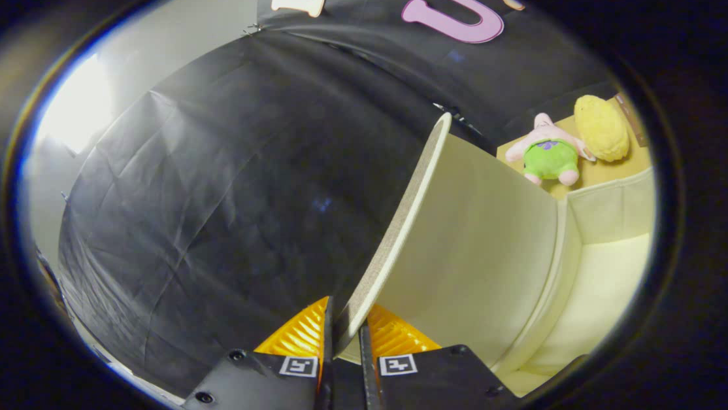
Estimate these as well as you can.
Of the surface at (489, 123) and the surface at (263, 306), which lies nearer to the camera?
surface at (263, 306)
How far off is the surface at (208, 241) from whoever took this picture? (Unit: cm) Leave out the unit.
46.1
Next: the surface at (459, 111) or the surface at (327, 225), which is closer to the camera?
surface at (327, 225)
distance from camera to the surface at (276, 163)? (Unit: cm) Leave out the unit.
55.6
Estimate the camera's range to the surface at (281, 310). (Unit: cm) Leave out the unit.
47.4
The surface at (327, 225) and the surface at (263, 306): distance? (Unit: cm) Leave out the unit.
31.0
What's the straight distance from the surface at (489, 123) over to the surface at (276, 163)? (Unit: cm) Leave out the unit.
79.5
